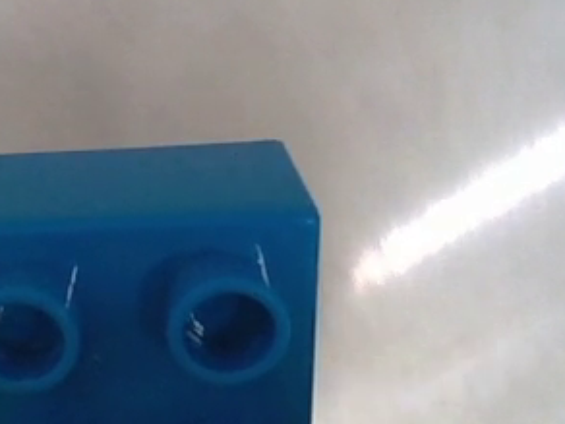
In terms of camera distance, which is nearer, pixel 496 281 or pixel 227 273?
pixel 227 273

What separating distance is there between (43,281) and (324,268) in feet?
0.22

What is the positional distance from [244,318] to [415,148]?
2.32 inches

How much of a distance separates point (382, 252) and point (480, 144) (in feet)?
0.07

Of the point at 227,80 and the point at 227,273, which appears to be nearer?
the point at 227,273

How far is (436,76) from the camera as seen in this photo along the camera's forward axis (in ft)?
0.37

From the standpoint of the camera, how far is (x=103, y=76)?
0.350 ft

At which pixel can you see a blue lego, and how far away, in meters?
(124, 392), 0.064 meters

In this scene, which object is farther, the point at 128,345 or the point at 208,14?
the point at 208,14

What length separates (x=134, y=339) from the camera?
0.06m

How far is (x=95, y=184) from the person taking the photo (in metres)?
0.07

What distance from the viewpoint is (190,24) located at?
10.6 cm

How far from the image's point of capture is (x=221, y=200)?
0.06 metres

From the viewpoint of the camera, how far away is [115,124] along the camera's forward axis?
109 mm

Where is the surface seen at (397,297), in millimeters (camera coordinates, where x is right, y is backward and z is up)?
(17, -121, -13)

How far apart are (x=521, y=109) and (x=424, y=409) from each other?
4.9 cm

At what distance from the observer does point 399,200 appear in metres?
0.12

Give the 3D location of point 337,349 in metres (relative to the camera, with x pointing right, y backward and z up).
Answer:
(0.008, -0.123, -0.022)
